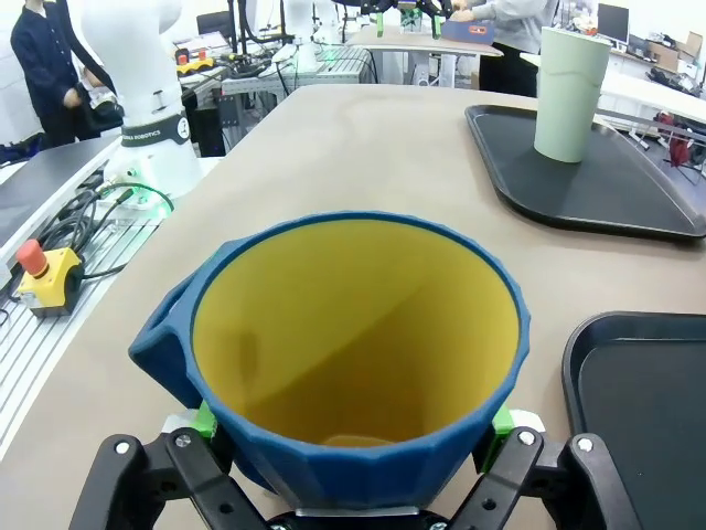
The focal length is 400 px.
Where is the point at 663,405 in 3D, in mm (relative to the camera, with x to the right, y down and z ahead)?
(183, 79, 176)

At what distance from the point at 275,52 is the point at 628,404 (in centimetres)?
196.3

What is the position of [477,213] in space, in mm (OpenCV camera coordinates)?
(109, -52, 341)

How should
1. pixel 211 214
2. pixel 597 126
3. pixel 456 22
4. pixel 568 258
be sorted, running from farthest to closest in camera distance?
pixel 456 22, pixel 597 126, pixel 211 214, pixel 568 258

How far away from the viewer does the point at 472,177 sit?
1.302 ft

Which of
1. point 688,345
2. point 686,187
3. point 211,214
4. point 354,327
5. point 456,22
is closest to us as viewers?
point 354,327

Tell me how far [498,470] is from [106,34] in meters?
0.65

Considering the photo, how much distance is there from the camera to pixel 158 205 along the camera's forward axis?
0.62m

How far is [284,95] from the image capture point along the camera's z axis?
1541mm

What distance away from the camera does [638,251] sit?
298mm

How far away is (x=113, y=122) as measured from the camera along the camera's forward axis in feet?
6.45

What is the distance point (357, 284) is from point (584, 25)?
15.457ft

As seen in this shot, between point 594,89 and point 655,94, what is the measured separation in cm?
113.0

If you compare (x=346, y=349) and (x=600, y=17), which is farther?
(x=600, y=17)

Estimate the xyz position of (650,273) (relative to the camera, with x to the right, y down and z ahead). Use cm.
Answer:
(25.1, 0.1, 27.4)

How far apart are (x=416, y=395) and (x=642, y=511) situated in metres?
0.14

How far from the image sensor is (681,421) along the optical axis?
0.545ft

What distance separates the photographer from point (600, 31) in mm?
2791

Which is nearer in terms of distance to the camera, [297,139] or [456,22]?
[297,139]

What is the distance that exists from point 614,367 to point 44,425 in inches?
13.76

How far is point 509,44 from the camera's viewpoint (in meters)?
1.53

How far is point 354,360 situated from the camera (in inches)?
5.38

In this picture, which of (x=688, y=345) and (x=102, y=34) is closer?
(x=688, y=345)
